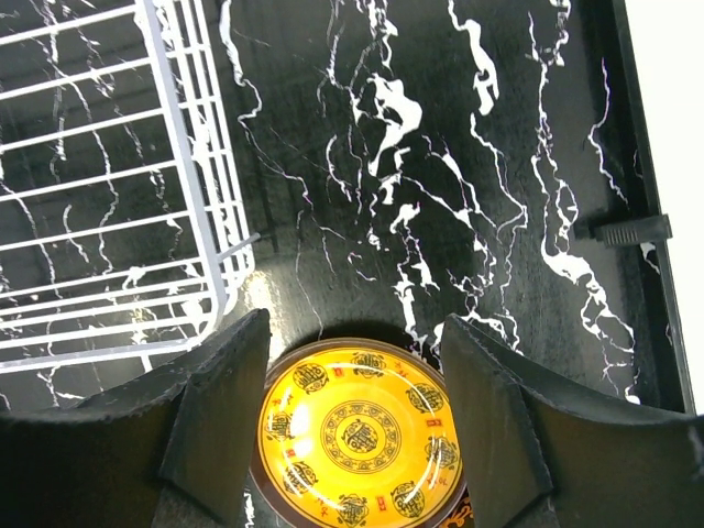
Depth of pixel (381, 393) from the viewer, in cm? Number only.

28.5

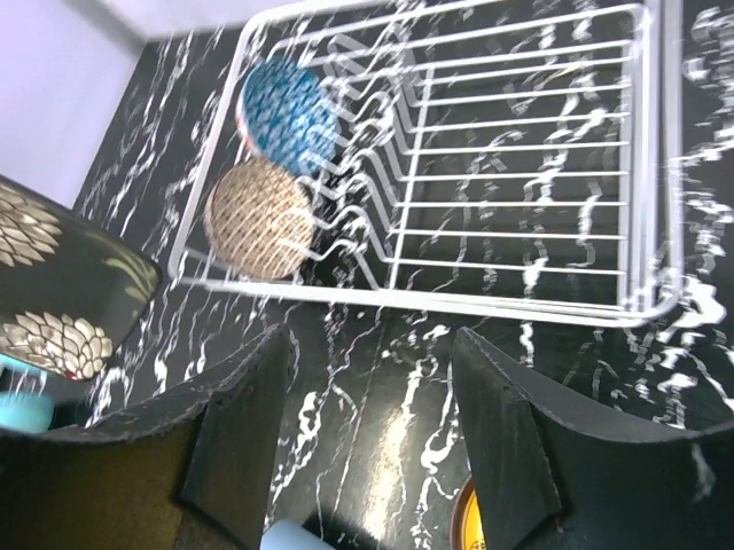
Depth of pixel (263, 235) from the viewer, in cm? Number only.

43.8

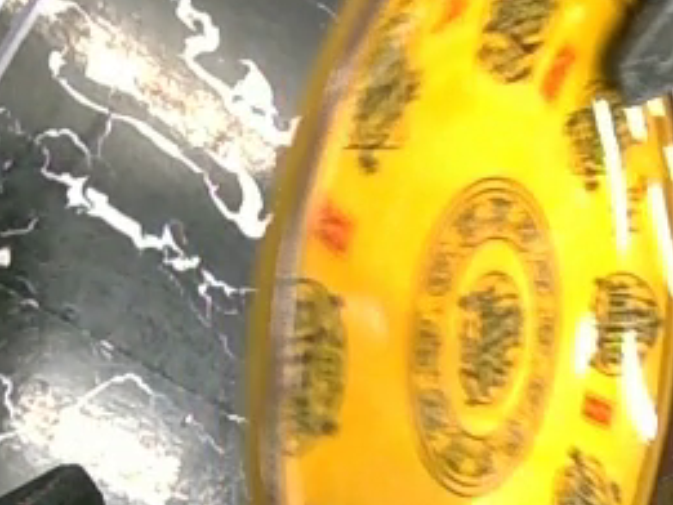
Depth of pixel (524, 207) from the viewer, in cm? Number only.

17.6

